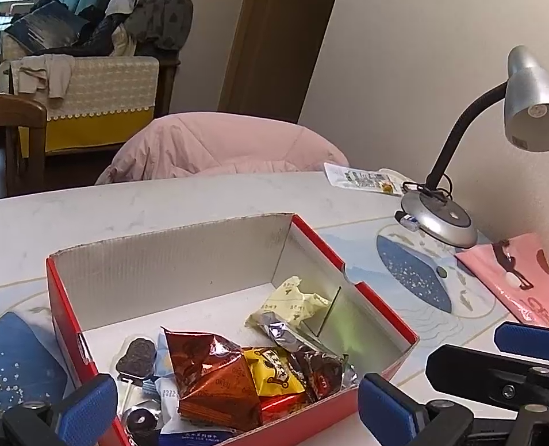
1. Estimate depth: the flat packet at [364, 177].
35.8 inches
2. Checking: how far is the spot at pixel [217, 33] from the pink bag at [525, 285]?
76.3 inches
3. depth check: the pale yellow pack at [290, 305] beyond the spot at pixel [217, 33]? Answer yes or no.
no
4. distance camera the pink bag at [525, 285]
29.1 inches
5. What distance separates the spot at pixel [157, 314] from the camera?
17.8 inches
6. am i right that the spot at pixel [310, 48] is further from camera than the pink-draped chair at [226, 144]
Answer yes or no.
yes
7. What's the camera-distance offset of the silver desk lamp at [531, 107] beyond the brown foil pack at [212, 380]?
9.4 inches
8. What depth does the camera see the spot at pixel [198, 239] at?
17.1 inches
